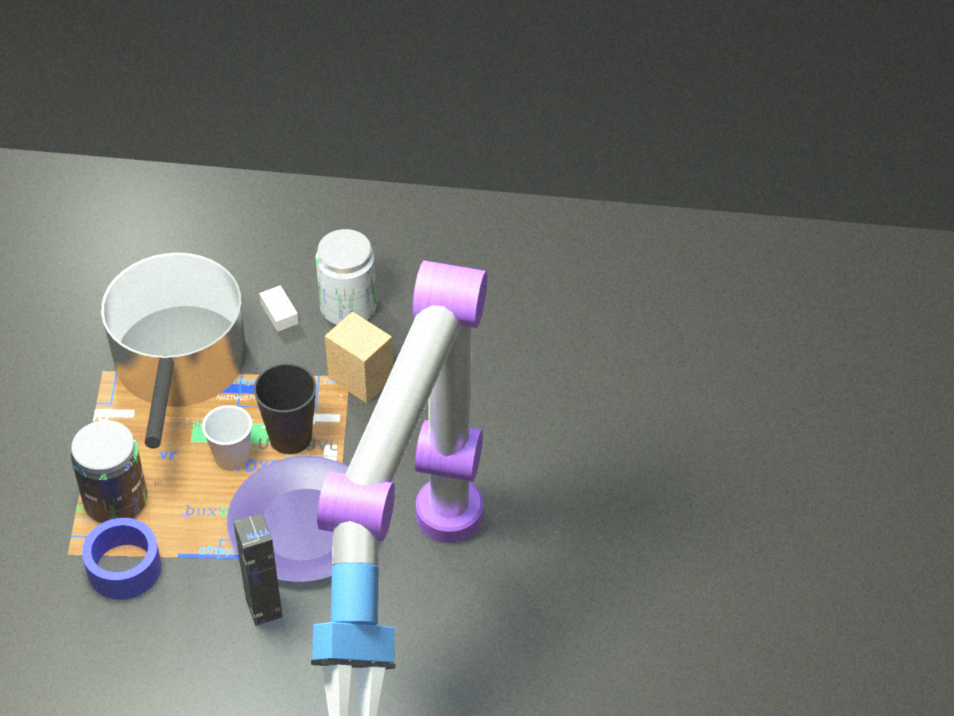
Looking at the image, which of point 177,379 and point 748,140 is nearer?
point 177,379

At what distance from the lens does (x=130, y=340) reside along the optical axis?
9.247 feet

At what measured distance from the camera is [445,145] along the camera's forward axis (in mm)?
4175

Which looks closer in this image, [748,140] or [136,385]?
[136,385]

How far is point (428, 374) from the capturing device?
2.245 meters

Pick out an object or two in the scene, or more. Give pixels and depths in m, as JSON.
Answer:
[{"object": "box", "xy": [258, 569], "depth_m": 2.413}]

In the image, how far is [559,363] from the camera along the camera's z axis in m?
2.803

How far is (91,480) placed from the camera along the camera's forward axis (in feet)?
8.293

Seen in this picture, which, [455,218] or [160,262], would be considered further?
[455,218]

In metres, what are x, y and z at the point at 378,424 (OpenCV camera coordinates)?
(-0.116, 0.078, 2.231)

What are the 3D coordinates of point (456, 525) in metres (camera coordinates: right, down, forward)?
(-0.028, 0.228, 2.573)

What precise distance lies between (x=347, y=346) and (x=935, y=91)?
6.910 feet

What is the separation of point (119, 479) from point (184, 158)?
1723 millimetres

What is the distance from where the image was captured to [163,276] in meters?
2.808

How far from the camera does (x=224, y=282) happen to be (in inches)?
109.57

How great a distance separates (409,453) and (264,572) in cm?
35.2

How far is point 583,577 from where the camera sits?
8.404 feet

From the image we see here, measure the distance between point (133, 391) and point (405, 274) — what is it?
0.459 metres
